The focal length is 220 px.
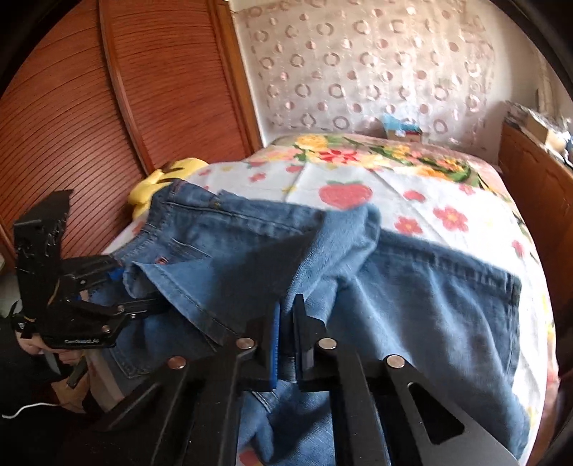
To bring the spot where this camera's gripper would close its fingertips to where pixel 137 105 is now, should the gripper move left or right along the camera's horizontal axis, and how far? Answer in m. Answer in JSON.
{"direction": "left", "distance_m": 0.559}

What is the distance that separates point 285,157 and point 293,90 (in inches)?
40.74

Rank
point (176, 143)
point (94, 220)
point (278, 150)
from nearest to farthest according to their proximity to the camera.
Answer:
point (94, 220)
point (176, 143)
point (278, 150)

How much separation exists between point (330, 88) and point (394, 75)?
0.575m

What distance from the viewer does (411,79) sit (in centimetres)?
116.8

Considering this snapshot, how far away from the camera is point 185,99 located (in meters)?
0.762

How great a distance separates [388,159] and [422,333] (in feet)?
3.587

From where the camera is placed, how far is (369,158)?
104.1 centimetres

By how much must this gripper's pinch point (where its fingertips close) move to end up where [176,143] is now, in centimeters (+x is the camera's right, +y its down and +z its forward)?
(-46.6, -47.5, 66.5)

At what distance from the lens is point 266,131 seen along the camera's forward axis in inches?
80.59

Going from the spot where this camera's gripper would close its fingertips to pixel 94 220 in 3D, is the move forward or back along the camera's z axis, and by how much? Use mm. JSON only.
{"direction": "forward", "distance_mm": 432}

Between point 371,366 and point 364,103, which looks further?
point 364,103

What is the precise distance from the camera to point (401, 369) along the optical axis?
0.064 meters

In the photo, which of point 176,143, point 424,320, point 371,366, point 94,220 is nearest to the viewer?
point 371,366

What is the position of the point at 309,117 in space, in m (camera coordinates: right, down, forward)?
(0.228, -1.176, 1.777)

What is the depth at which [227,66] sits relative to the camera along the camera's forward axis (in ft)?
2.907

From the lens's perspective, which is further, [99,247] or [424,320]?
[99,247]

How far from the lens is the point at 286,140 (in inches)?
52.22

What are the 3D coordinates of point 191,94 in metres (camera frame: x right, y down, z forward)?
(-0.430, -0.698, 0.774)

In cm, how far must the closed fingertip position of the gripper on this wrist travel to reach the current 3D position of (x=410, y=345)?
12.4

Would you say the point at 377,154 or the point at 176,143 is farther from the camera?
the point at 377,154

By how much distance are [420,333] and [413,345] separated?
0.046 ft

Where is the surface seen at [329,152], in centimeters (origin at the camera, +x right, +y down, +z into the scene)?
(24.9, -52.0, 113.0)

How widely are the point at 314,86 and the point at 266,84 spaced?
1.492 feet

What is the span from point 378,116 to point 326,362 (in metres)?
2.012

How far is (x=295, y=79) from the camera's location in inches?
60.65

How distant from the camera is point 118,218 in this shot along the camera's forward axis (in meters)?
0.650
